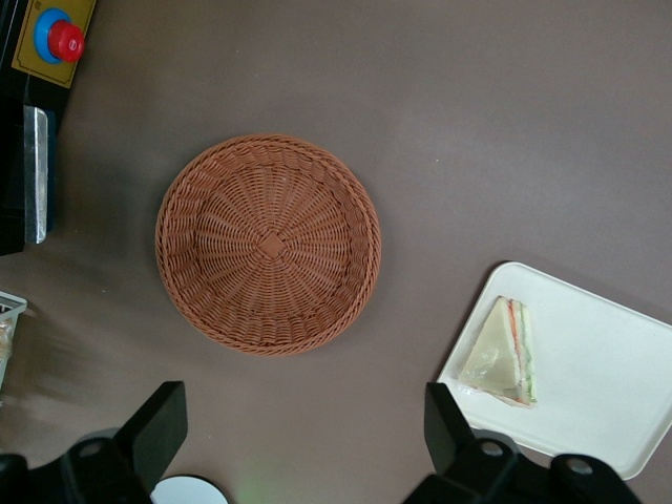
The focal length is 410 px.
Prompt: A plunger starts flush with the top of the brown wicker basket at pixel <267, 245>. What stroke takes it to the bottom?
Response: 2 inches.

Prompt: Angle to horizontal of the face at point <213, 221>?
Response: 2°.

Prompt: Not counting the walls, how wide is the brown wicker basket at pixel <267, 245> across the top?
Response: 11 inches.

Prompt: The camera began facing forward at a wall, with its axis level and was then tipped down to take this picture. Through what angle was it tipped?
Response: 79°.

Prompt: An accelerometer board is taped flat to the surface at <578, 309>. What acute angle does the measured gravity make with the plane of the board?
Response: 90°.

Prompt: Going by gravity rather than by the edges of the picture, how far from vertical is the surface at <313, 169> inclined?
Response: 31°.

